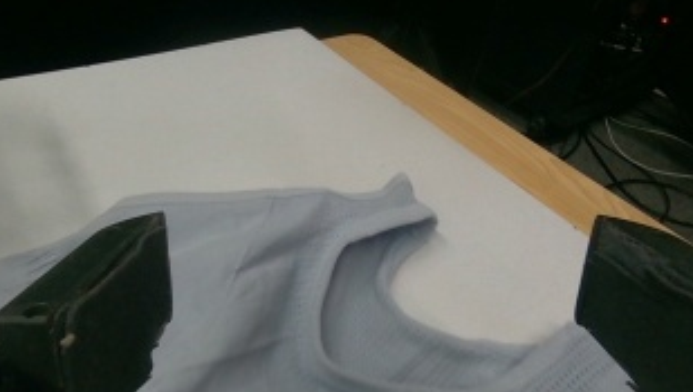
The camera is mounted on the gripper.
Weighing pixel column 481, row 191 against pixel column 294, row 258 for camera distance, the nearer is pixel column 294, row 258.
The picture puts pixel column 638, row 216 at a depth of 0.42 meters.
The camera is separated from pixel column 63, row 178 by 0.35 meters.
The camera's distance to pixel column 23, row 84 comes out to 0.44 meters.
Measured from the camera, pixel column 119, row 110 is 0.42 meters away.
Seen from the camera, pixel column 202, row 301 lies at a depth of 0.23 meters.
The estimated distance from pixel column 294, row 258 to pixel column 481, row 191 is 0.19 meters.
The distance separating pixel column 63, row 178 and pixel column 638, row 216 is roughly 0.46 meters.
